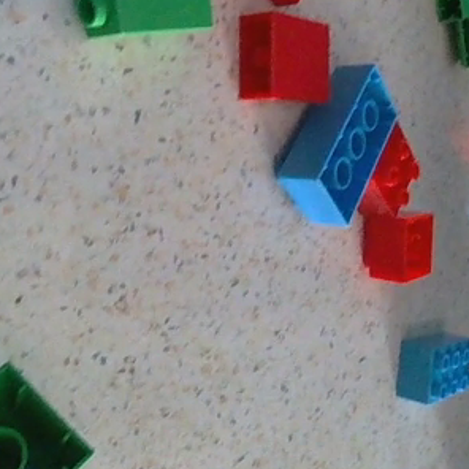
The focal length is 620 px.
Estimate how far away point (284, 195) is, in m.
0.255
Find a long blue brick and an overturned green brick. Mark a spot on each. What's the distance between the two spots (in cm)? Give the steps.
Long blue brick: pixel (343, 138), depth: about 25.0 cm
Overturned green brick: pixel (3, 455), depth: about 14.6 cm
Difference across the image: about 12.7 cm
Depth difference = 25.0 - 14.6 = 10.4 cm
Total distance = sqrt(difference across the image^2 + depth difference^2) = sqrt(12.7^2 + 10.4^2) = 16.4 cm
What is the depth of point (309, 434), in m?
0.280
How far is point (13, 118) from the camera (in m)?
0.161
